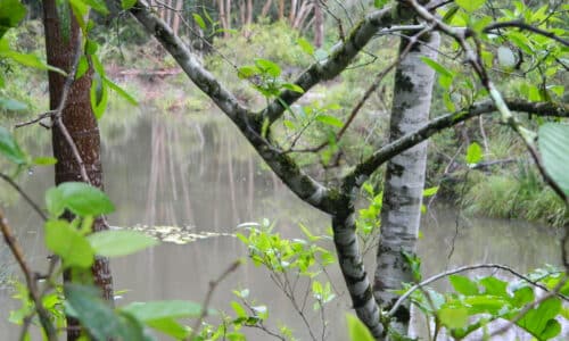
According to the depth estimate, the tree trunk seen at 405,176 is three hundred fifty-eight centimetres from the camera.
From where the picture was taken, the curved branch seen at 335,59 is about two hundred seventy centimetres away.
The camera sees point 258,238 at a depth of four hundred five centimetres.
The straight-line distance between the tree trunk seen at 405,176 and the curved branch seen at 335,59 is ninety-eight centimetres.
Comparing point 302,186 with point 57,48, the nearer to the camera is point 302,186.
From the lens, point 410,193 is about three hundred fifty-eight centimetres away.
